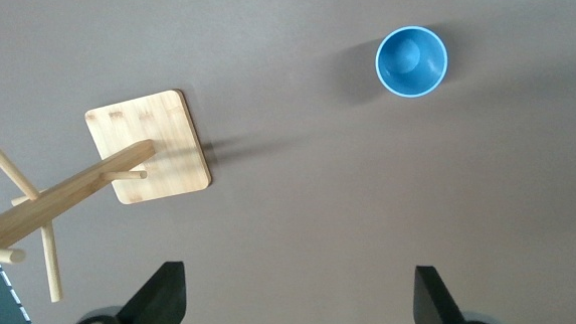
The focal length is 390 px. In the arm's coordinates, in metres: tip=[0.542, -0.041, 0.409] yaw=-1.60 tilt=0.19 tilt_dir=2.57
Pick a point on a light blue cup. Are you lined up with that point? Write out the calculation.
Light blue cup: pixel (412, 54)
Where the gripper would land: (345, 112)
Offset right in the picture ~ 0.092 m
Offset up in the picture ~ 0.081 m
Picture right, in the arm's axes = (cos(yaw), sin(yaw)) = (cos(-1.60), sin(-1.60)) = (-0.029, -1.000)
Picture up, in the arm's axes = (-sin(yaw), cos(yaw)) = (1.000, -0.029)
Move = offset right * picture right + offset up * picture up = 0.092 * (-0.029, -1.000) + 0.081 * (1.000, -0.029) = (0.078, -0.094) m
Target = tip + move = (0.542, -0.041) + (0.078, -0.094) = (0.620, -0.135) m
Distance to move = sqrt(0.078**2 + (-0.094)**2) = 0.122 m
Lined up (within 0.02 m)? 0.122 >= 0.02, so no
